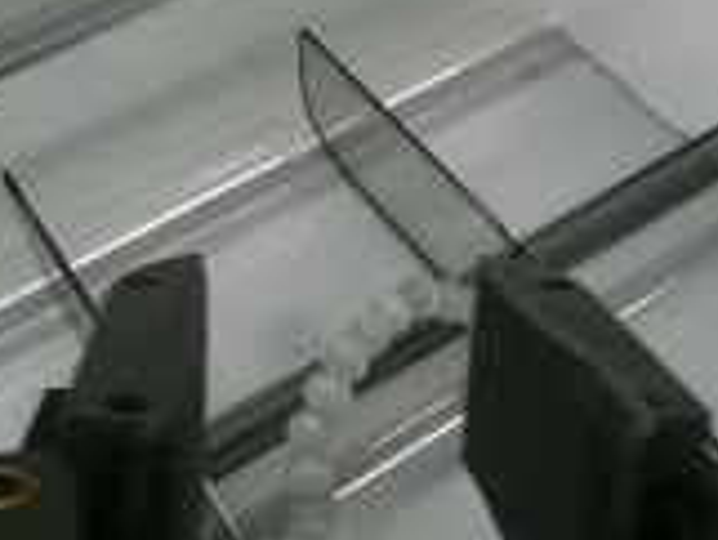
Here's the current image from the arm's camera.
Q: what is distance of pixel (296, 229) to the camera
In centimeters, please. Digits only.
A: 17.9
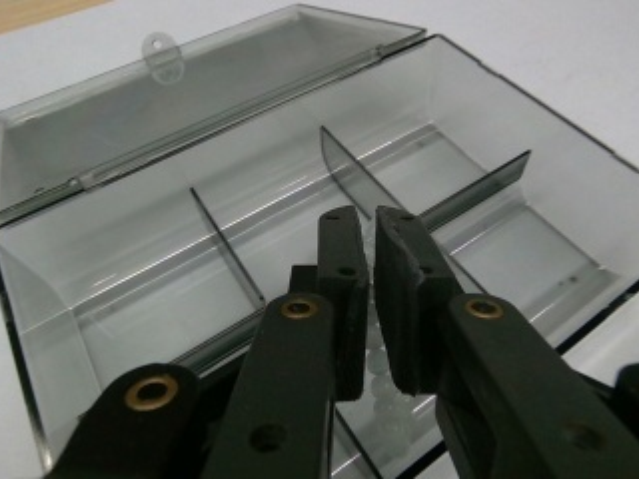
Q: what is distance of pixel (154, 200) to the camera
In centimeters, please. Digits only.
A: 16.4
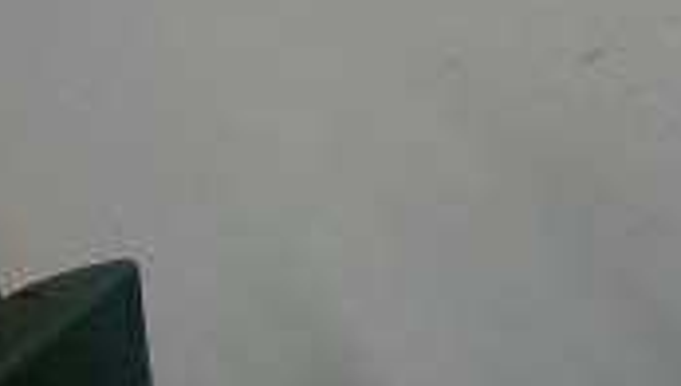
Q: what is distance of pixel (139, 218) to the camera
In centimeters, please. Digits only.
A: 17.1
